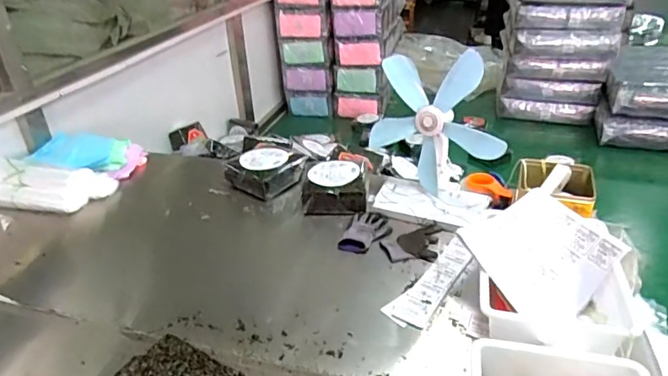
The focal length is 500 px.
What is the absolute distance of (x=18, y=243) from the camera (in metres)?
1.413

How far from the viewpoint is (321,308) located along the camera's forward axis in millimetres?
1092

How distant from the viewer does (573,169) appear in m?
1.361

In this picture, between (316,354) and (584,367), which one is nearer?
(584,367)

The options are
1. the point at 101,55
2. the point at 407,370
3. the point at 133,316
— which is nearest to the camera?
the point at 407,370

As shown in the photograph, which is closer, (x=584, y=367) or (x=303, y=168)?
(x=584, y=367)

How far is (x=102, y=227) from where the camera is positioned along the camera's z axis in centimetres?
160.9

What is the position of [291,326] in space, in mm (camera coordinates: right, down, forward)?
(-90, 294, 1059)

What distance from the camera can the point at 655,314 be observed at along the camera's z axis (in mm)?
1853

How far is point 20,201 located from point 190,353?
1.065m

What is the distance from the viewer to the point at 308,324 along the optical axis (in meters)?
1.061

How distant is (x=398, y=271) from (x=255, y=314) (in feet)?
1.143

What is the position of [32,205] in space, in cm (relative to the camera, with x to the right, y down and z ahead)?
(-93.1, 5.3, 154.0)

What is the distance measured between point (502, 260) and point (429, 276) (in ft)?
0.542

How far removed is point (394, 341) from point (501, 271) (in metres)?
0.293

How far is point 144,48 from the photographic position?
2395 millimetres

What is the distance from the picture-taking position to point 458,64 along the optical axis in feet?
4.028

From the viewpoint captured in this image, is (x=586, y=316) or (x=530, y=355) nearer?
(x=530, y=355)

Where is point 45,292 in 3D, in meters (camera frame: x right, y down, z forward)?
(-0.852, 0.310, 1.471)

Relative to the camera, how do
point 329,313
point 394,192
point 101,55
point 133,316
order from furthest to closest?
1. point 101,55
2. point 394,192
3. point 133,316
4. point 329,313

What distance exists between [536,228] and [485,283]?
241mm

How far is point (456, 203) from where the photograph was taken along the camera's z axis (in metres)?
1.369

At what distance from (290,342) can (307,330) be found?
4.5 cm
